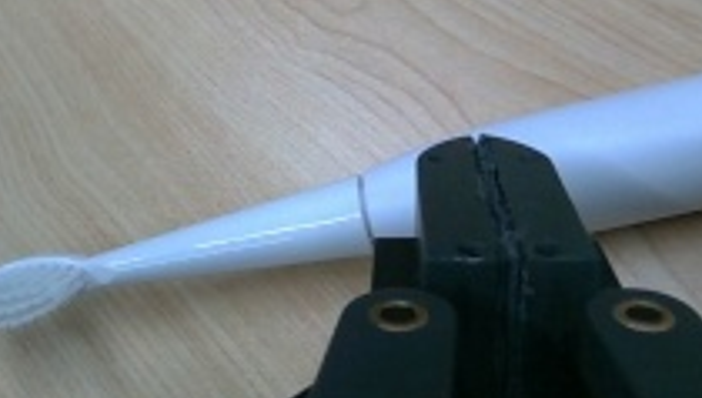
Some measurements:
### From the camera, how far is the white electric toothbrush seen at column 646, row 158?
12.9 centimetres

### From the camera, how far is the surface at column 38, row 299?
15.3 centimetres

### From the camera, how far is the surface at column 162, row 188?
16.9 centimetres

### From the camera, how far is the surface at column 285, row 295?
15.0 centimetres

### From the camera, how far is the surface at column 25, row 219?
17.4 centimetres

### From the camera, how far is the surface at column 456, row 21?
17.1 centimetres

